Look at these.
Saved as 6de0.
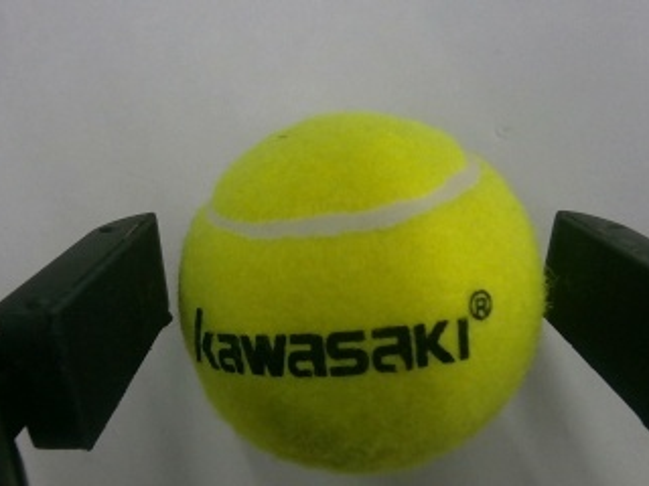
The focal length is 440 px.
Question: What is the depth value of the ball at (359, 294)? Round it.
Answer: 2 in

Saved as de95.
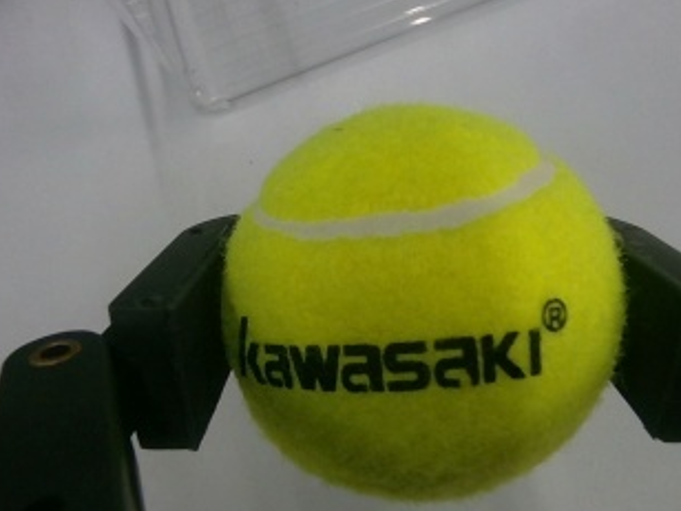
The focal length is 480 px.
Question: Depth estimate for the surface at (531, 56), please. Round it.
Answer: 8 in

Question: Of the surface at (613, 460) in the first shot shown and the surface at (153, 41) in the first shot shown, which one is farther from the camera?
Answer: the surface at (153, 41) in the first shot shown

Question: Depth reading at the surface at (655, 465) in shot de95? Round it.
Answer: 6 in

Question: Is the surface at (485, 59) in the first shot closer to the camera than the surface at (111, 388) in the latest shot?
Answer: no

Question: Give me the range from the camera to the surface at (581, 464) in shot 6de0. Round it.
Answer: 4 in

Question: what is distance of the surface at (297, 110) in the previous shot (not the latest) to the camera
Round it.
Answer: 5 in

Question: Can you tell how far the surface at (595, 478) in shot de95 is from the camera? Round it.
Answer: 6 in

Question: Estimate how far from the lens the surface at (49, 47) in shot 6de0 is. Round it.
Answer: 6 in

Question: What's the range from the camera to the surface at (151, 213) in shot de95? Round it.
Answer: 8 in

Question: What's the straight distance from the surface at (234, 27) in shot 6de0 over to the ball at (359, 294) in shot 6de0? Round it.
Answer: 5 in

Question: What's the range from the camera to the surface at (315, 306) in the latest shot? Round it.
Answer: 3 in

